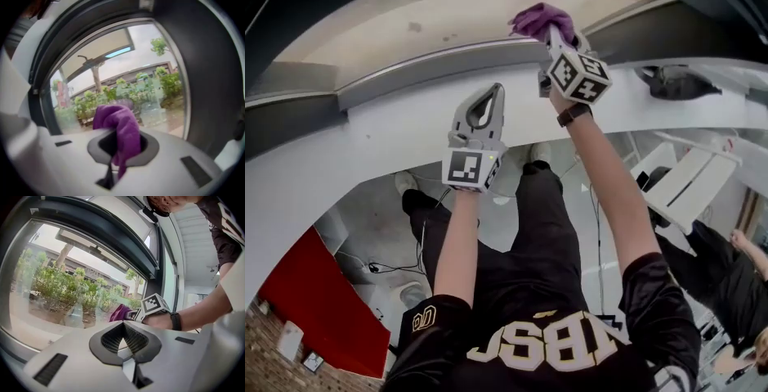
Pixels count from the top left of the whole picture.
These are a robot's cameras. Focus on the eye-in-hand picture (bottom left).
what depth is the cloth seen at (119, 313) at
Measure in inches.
Close to 10.6 in.
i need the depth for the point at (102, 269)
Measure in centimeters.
Maybe 26.8 cm.
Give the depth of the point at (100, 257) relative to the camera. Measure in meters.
It's 0.248 m away.
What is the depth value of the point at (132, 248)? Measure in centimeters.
It's roughly 22.5 cm from the lens.
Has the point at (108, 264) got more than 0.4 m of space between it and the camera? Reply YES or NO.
NO
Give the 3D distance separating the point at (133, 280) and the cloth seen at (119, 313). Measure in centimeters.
Approximately 22.6 cm.
